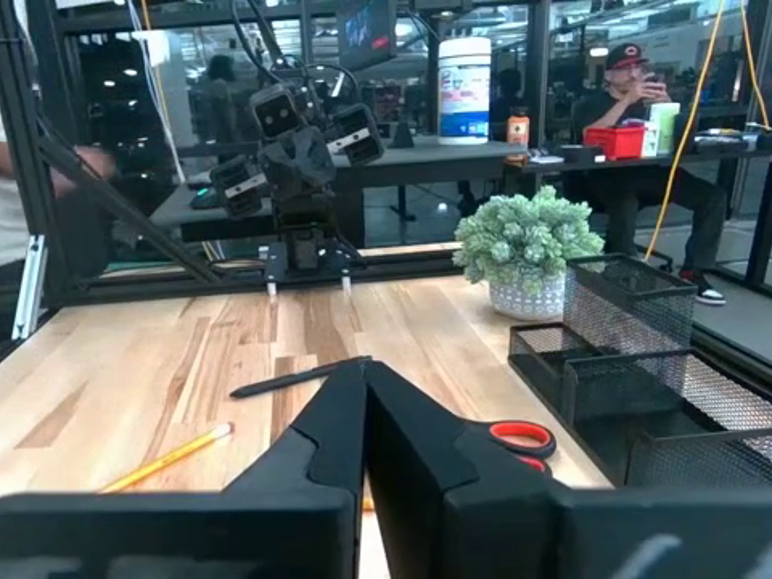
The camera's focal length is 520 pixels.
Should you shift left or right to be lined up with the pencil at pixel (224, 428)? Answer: Left
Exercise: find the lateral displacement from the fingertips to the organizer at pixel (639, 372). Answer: Right by 232 millimeters
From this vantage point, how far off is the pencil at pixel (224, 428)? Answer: Approx. 426 millimeters
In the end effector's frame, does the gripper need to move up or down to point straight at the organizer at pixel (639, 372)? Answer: Down
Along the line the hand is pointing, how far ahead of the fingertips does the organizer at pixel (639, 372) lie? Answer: Approx. 252 millimeters
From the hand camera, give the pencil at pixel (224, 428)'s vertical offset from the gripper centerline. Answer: Down by 199 millimeters
